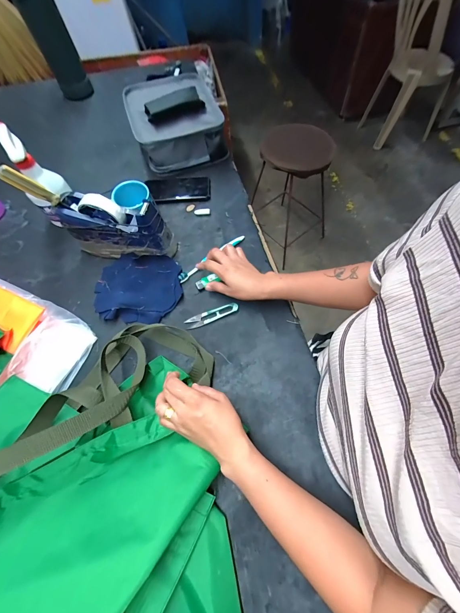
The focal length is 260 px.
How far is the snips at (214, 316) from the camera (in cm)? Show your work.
Edge pixels: (186, 325), (238, 305)
Actual size across the line of sight ≈ 10.6 cm
Apparent size = √((238 - 186)² + (325 - 305)²) = 56 px
Depth = focal length · actual size / apparent size = 260 · 10.6 / 56 = 49.2 cm
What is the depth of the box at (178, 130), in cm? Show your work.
Edge pixels: (165, 77), (190, 167)
Actual size across the line of sight ≈ 24.7 cm
Apparent size = √((190 - 165)² + (167 - 77)²) = 93 px
Depth = focal length · actual size / apparent size = 260 · 24.7 / 93 = 69.1 cm
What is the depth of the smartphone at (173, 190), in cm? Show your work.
Edge pixels: (149, 191), (210, 187)
Actual size across the line of sight ≈ 15.2 cm
Apparent size = √((210 - 149)² + (191 - 187)²) = 61 px
Depth = focal length · actual size / apparent size = 260 · 15.2 / 61 = 64.8 cm
